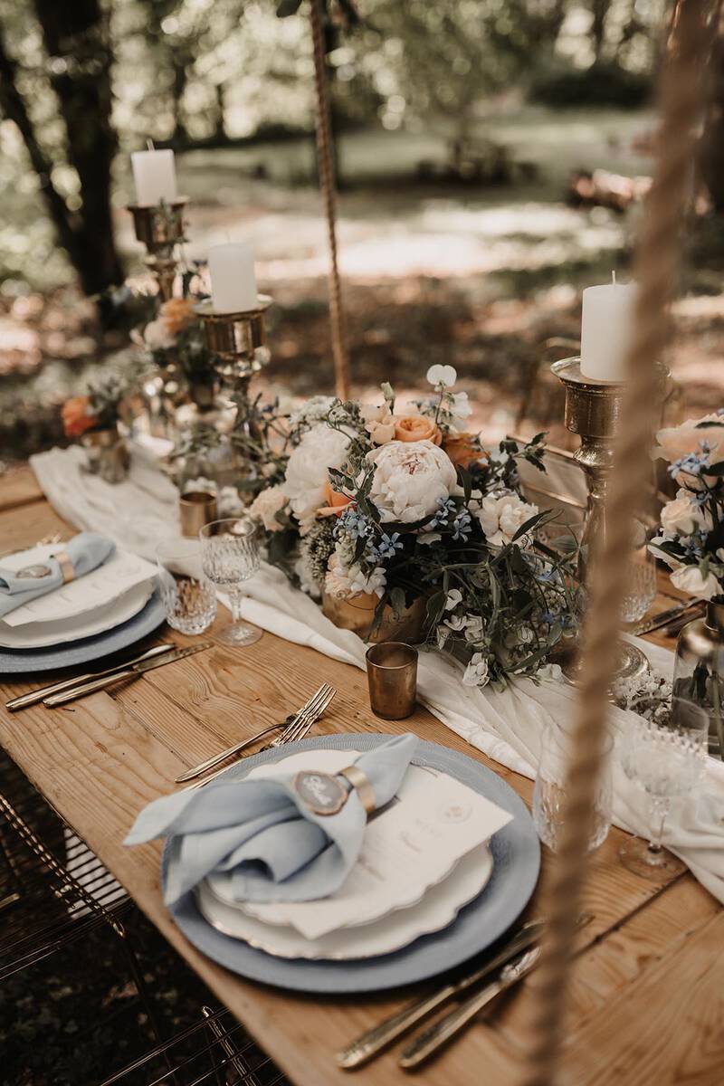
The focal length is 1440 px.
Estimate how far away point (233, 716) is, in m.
1.582
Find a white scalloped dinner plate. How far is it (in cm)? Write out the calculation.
Position in the image: (358, 934)
Edges: (217, 929), (482, 889)
Span in pixels = √((482 − 217)² + (929 − 889)²) = 268 px
Real span ≈ 22.6 cm
Distance = focal length × real span / span in pixels = 1440 × 22.6 / 268 = 121.4 cm
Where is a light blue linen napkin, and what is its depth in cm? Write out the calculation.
Position in the image: (268, 832)
Edges: (125, 843), (396, 791)
Span in pixels = √((396 − 125)² + (843 − 791)²) = 276 px
Real span ≈ 24.1 cm
Distance = focal length × real span / span in pixels = 1440 × 24.1 / 276 = 125.7 cm
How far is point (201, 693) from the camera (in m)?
1.634
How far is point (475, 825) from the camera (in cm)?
129.0
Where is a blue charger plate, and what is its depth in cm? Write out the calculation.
Position in the image: (425, 947)
Edges: (211, 957), (537, 836)
Span in pixels = √((537 − 211)² + (957 − 836)²) = 348 px
Real span ≈ 29.3 cm
Distance = focal length × real span / span in pixels = 1440 × 29.3 / 348 = 121.2 cm
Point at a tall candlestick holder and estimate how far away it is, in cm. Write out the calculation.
Position in the image: (596, 468)
Edges: (576, 357), (618, 679)
Span in pixels = √((618 − 576)² + (679 − 357)²) = 325 px
Real span ≈ 34.8 cm
Distance = focal length × real span / span in pixels = 1440 × 34.8 / 325 = 154.2 cm
